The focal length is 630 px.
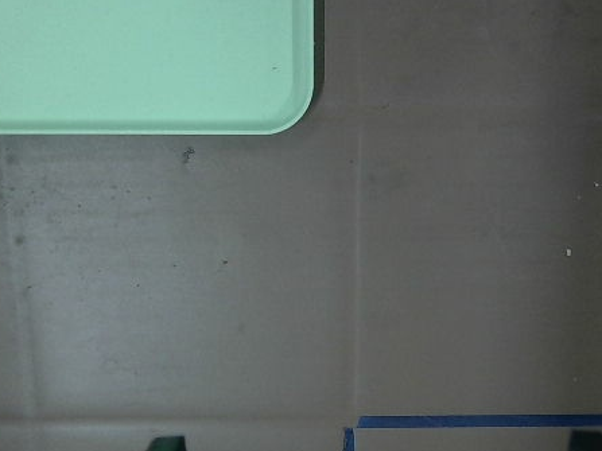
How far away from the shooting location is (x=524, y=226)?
0.45 m

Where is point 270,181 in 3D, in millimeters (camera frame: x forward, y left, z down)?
(445, 22, -32)

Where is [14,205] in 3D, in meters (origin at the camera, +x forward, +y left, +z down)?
(0.452, 0.203, -0.014)

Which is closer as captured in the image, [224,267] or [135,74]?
[135,74]

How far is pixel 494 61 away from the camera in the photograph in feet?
1.40

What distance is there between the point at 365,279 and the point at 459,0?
0.20 m

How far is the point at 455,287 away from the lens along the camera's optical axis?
45.8 cm

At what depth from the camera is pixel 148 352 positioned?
1.549 ft

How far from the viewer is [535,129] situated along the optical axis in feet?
1.43

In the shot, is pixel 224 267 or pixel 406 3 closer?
pixel 406 3

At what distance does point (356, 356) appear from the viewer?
47.0 cm

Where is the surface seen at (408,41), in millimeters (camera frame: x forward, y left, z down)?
(424, -74, -126)

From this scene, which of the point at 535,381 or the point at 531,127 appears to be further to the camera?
the point at 535,381

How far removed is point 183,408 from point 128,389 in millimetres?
44

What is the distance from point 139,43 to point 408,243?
232mm

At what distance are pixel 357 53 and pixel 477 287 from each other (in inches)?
7.49

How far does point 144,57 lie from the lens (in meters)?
0.43

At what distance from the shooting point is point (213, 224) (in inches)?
17.80

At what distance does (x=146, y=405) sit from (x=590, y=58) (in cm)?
41.0

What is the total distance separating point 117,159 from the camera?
0.44 m

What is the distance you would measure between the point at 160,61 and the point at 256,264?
6.15 inches
